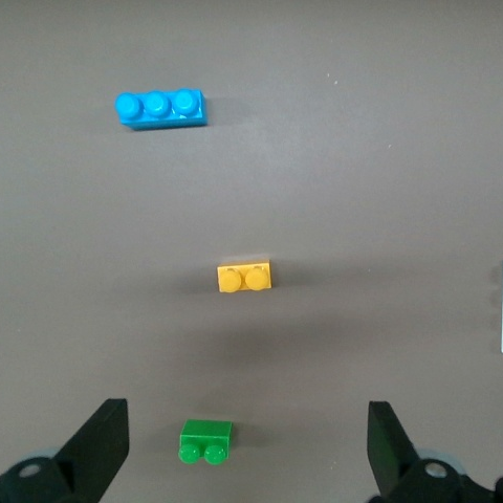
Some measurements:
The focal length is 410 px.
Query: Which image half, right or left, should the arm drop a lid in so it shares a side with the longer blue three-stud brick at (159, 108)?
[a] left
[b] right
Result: a
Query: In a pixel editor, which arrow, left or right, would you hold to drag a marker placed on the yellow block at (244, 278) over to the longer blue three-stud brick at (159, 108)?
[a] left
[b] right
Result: a
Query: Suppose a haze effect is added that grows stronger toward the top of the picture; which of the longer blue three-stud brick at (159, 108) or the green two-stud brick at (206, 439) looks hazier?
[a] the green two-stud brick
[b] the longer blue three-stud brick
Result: b
